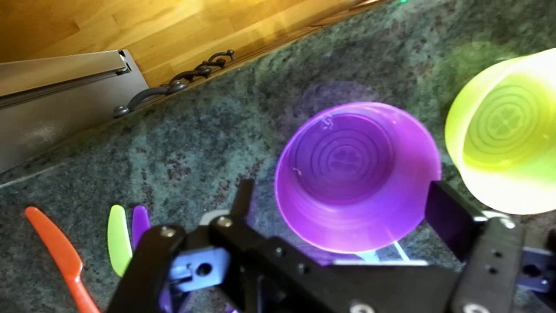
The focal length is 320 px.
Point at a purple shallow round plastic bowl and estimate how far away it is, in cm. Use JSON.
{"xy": [358, 168], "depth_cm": 27.3}
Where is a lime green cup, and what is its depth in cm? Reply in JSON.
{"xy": [501, 121], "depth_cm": 25.9}
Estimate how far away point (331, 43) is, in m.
0.24
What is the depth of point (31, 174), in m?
0.27
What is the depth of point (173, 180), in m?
0.28
